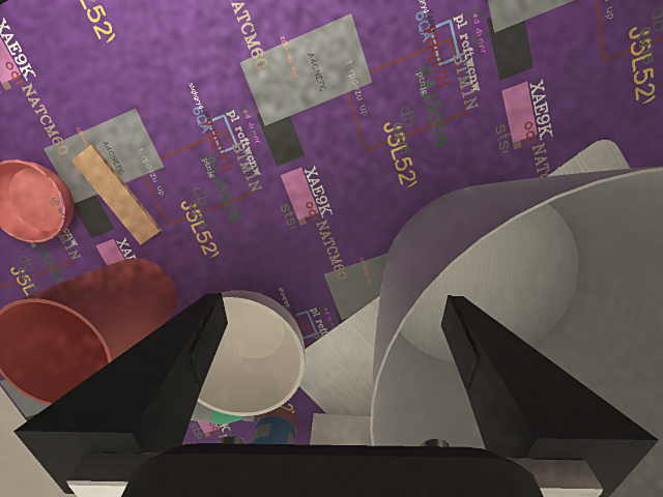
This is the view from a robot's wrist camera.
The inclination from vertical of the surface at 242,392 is 19 degrees.
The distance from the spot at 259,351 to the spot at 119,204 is 211 mm.
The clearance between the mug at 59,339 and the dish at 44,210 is 50 mm.
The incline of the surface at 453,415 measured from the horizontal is 82 degrees.
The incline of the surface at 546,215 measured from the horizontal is 0 degrees.
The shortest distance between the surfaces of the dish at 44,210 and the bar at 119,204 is 19 mm.
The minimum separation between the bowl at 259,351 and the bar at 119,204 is 88 mm.
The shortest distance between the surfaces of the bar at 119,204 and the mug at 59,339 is 17 mm.
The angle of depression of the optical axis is 73 degrees.
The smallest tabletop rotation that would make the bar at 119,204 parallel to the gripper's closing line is 57 degrees.
